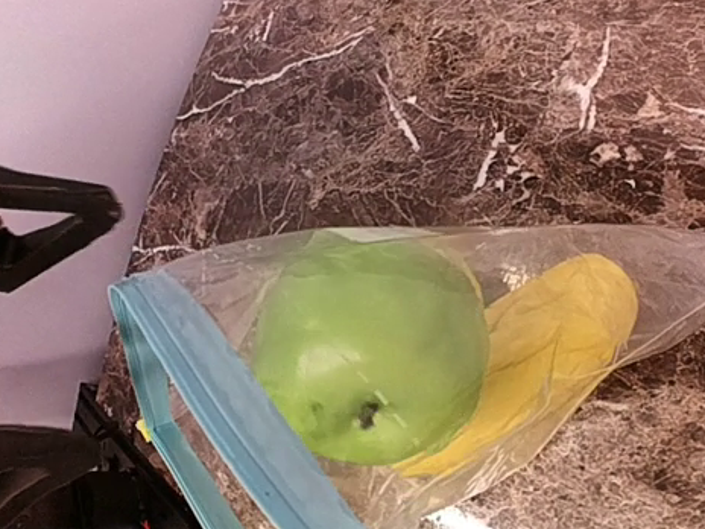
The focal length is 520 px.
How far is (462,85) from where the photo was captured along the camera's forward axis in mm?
319

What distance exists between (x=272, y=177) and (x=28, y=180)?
285mm

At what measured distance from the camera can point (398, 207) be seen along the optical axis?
1.084 ft

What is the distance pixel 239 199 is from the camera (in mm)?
449

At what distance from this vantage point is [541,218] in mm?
266

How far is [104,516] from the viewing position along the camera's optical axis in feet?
1.298

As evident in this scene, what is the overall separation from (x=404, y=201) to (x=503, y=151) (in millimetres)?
72

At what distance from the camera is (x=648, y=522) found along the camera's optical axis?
191 millimetres

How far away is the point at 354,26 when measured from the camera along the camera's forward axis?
0.405m

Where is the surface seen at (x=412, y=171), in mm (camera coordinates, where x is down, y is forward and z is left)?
(-60, 330, -38)

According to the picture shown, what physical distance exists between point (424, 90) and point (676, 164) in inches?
6.93

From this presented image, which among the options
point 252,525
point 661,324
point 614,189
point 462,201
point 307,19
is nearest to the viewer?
point 661,324

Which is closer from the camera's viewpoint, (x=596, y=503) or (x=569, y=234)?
(x=596, y=503)

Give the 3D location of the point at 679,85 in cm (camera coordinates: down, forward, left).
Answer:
(-9.7, 22.7, -17.1)

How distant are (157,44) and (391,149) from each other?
417mm

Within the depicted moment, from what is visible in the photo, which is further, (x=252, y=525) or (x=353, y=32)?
(x=353, y=32)

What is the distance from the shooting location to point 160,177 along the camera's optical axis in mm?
565

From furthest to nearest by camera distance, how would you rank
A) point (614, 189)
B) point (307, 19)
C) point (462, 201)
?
point (307, 19) > point (462, 201) > point (614, 189)

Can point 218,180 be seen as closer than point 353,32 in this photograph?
No

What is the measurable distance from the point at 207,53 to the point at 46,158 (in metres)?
0.224

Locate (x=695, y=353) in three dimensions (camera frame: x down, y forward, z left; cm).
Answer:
(3.9, 19.9, -15.5)

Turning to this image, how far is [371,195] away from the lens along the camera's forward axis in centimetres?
34.8

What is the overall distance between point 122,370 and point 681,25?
583mm
